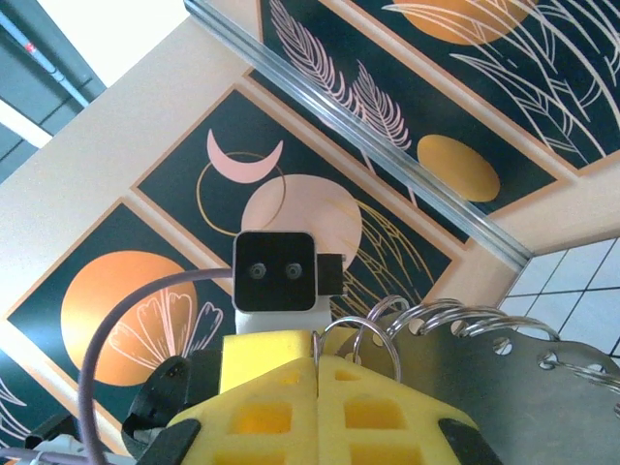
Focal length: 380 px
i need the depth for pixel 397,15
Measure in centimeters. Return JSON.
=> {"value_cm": 53.9}
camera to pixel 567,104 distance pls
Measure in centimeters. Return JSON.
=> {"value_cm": 47.3}
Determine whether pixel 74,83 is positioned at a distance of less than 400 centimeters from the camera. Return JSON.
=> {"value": true}
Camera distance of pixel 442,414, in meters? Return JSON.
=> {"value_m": 0.064}
